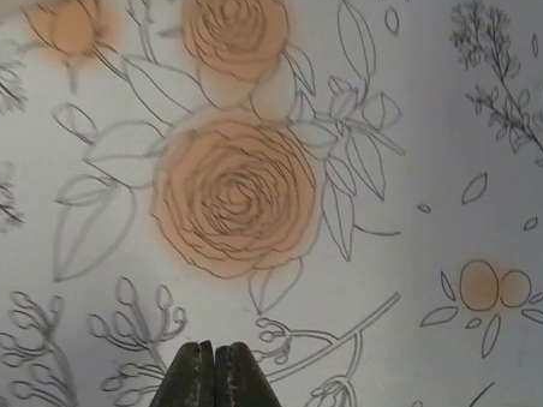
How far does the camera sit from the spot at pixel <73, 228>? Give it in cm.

11.2 centimeters

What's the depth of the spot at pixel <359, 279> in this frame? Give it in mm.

129 millimeters

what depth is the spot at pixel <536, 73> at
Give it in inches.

5.7 inches

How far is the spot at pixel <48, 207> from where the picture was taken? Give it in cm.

11.0 centimeters

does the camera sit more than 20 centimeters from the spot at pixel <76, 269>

no

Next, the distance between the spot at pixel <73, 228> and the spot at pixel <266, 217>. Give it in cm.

4.4 centimeters

